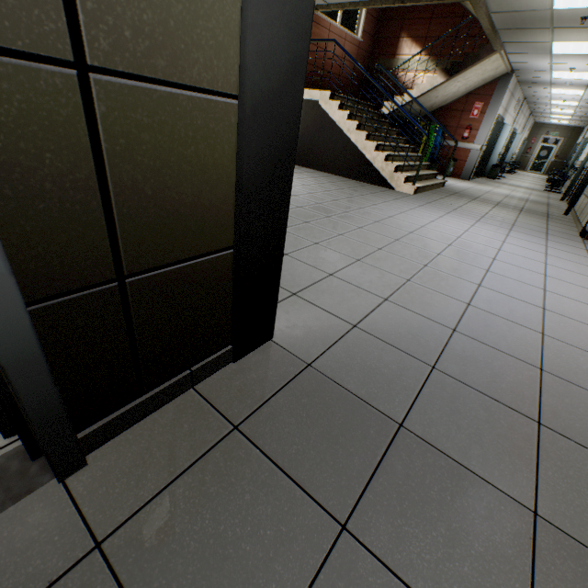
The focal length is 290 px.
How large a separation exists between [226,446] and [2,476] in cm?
68

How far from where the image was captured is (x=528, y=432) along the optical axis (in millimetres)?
1343

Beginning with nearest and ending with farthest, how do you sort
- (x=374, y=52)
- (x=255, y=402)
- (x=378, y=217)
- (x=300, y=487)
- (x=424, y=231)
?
(x=300, y=487) < (x=255, y=402) < (x=424, y=231) < (x=378, y=217) < (x=374, y=52)

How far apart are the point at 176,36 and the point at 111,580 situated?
4.54ft

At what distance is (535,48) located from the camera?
7008 mm

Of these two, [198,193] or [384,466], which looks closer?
[198,193]

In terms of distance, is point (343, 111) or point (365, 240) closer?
point (365, 240)

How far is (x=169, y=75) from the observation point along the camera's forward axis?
0.75 meters

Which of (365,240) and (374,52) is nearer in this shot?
(365,240)

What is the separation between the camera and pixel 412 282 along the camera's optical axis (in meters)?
2.57

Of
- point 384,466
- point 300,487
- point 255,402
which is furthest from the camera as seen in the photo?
point 255,402

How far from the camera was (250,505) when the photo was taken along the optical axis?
94 centimetres

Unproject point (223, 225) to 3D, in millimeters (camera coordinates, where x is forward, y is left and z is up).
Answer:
(1086, 260, 253)

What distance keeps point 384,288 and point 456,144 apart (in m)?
7.64

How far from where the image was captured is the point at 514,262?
3.42 meters

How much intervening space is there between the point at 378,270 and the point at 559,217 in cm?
667

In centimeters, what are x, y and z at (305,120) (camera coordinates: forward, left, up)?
(766, -30, 451)

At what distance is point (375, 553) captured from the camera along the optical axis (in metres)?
0.88

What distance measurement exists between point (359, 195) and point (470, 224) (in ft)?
6.55

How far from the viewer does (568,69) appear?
821 cm

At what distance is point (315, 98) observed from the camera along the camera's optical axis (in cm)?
719

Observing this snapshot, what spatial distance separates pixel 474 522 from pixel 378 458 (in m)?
0.34

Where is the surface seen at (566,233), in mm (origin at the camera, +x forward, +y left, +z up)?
(5168, -4788, 1058)
